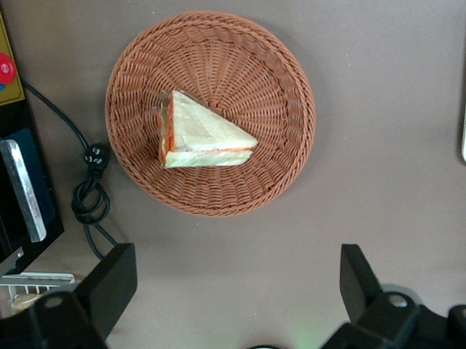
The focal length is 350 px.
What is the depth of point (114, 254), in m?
0.14
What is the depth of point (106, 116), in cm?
49.1
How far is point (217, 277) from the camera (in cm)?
63.1
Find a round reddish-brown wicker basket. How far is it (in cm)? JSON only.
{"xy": [273, 62], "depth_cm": 48.8}
